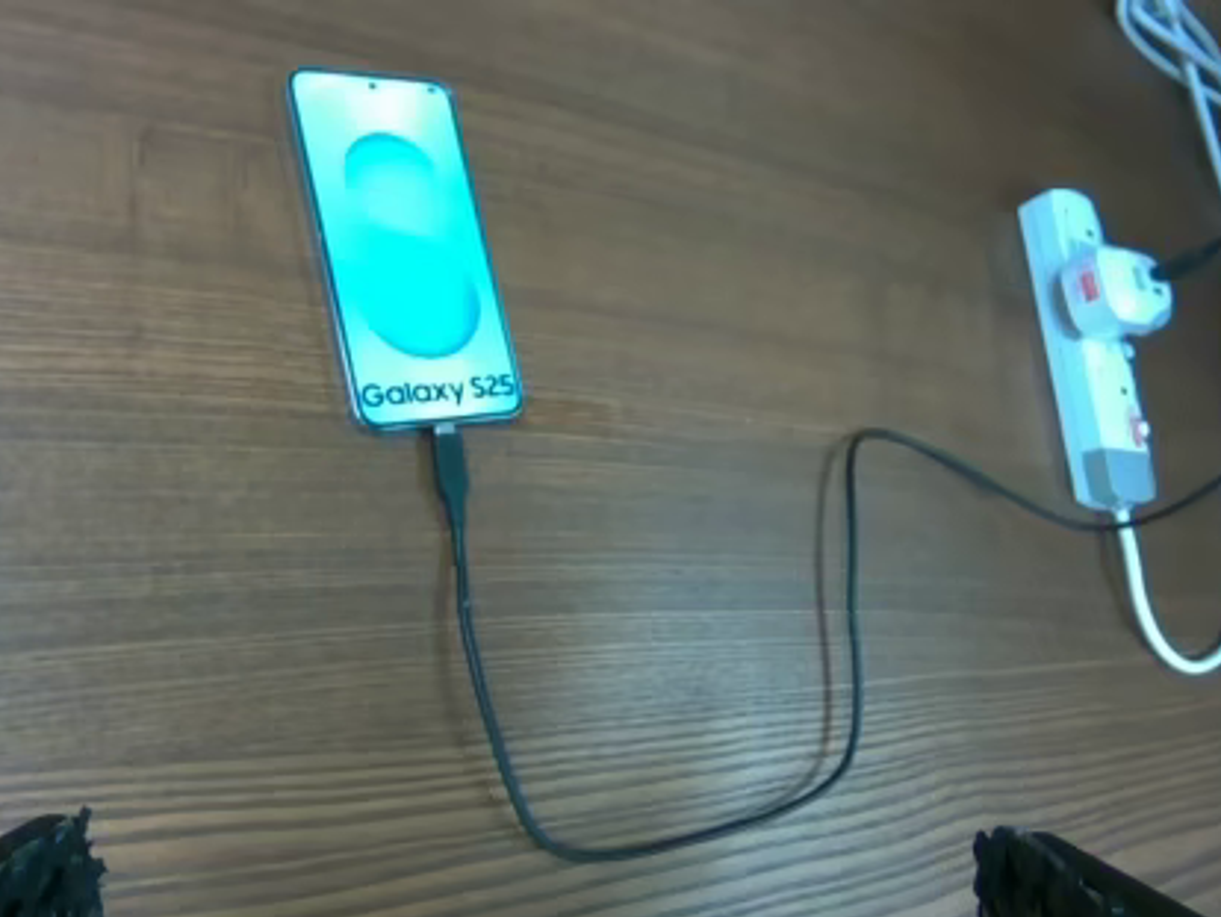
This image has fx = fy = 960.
**Question:** If I add a logo on one half, which half makes it overlap the white adapter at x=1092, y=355, right or left?
**Answer:** right

**Question:** If I nudge the phone away from the white adapter, which way does it travel in the photo, left or right?
**Answer:** left

**Question:** Suppose the phone and the white adapter were shifted, keeping their distances from the camera, so it looked straight through both. Which would be in front, the white adapter or the phone?
**Answer:** the phone

